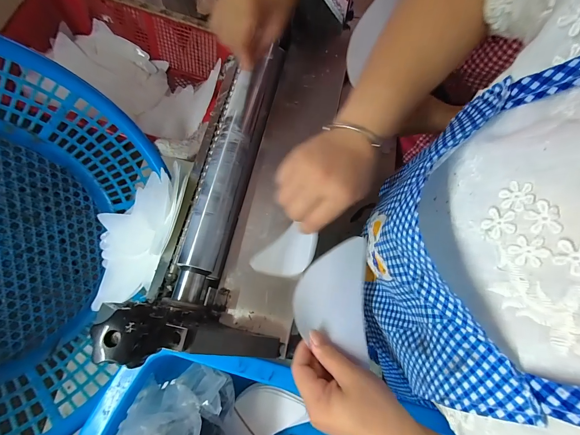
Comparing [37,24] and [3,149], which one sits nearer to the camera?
[3,149]

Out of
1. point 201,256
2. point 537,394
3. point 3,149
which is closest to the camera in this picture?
point 537,394

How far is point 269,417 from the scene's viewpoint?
1.468 feet

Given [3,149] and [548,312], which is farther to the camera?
[3,149]

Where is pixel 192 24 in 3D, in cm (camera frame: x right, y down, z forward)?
(-20.3, -40.1, 58.4)

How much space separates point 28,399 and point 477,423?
1.874ft

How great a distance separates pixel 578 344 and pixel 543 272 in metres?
0.04

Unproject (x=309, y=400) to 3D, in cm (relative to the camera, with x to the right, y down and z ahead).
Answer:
(1.7, 15.9, 24.3)

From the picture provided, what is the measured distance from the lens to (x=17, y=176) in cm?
45.2

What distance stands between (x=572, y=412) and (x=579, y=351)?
0.092 ft

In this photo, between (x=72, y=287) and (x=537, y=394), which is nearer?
(x=537, y=394)

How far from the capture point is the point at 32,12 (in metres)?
0.58

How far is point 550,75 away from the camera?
161 millimetres

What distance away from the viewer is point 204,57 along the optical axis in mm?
641

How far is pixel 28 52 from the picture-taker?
0.38 m

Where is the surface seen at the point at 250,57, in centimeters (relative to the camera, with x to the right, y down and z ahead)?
(-4.9, -19.7, 34.5)

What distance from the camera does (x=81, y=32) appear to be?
0.63 meters

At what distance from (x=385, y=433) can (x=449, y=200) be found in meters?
0.19

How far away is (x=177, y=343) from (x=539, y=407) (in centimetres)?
24.5

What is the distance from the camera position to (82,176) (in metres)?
0.52

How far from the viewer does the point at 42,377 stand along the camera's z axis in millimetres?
439

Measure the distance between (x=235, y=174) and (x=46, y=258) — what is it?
0.38 meters

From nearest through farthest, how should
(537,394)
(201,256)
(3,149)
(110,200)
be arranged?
(537,394) < (201,256) < (3,149) < (110,200)
